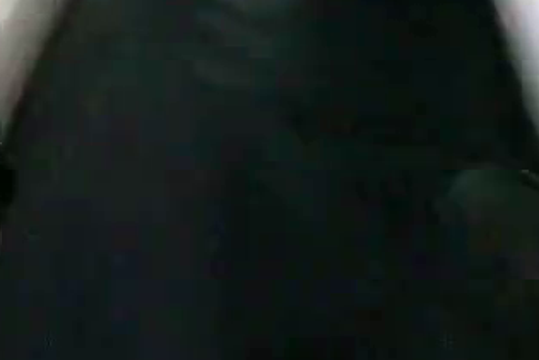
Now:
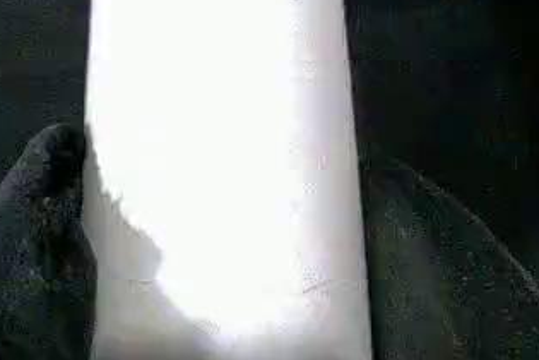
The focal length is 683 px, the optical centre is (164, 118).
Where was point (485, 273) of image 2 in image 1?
on the gripper
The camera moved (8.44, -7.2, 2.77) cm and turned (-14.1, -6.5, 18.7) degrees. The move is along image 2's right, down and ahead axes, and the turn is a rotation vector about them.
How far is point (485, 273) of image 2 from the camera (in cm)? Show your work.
In image 1: it moves with the camera, so can't triangulate
Depth by eye ≈ 7.3 cm
